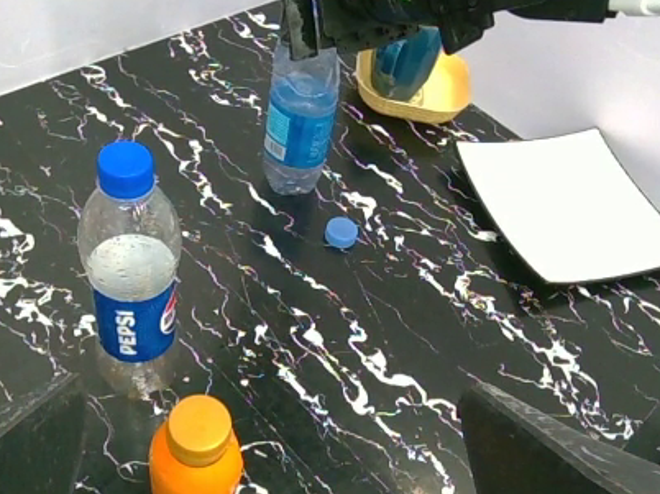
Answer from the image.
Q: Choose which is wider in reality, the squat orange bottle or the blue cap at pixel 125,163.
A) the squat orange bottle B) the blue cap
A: A) the squat orange bottle
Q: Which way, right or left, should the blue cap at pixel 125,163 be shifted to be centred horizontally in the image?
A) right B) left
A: A) right
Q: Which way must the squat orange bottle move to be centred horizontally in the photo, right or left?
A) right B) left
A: A) right
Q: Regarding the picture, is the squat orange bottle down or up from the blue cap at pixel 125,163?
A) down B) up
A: A) down
